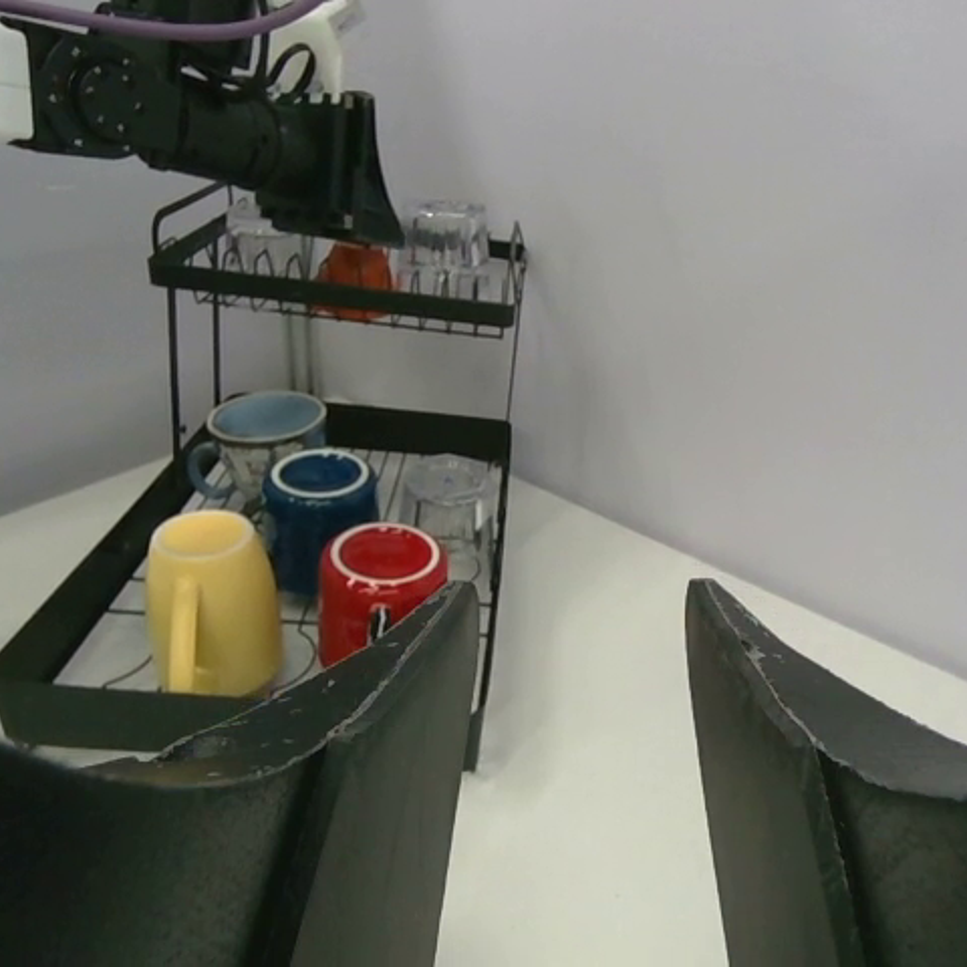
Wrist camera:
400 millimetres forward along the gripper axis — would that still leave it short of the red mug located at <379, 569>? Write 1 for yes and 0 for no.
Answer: 0
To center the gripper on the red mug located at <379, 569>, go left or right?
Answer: Left.
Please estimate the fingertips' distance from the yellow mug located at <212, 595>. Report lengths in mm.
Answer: 395 millimetres.
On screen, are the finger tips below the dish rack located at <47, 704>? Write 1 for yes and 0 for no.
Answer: 0.
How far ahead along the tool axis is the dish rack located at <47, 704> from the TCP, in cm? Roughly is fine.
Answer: 11 centimetres.
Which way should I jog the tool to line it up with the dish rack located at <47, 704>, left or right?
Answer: Left.
